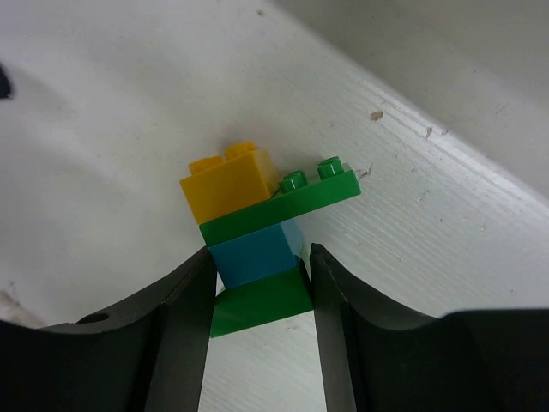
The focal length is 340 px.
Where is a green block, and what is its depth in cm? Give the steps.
Pixel: (298, 197)
Edges: (200, 229), (354, 172)
Apparent size = √((354 − 200)² + (229 − 172)²) = 164 px
Actual size ≈ 6.1 cm
Depth = focal length × actual size / apparent size = 340 × 6.1 / 164 = 12.6 cm
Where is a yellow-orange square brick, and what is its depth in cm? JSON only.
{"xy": [221, 186], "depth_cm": 12.6}
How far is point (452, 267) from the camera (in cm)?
16.2
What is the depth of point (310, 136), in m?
0.160
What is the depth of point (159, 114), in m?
0.168
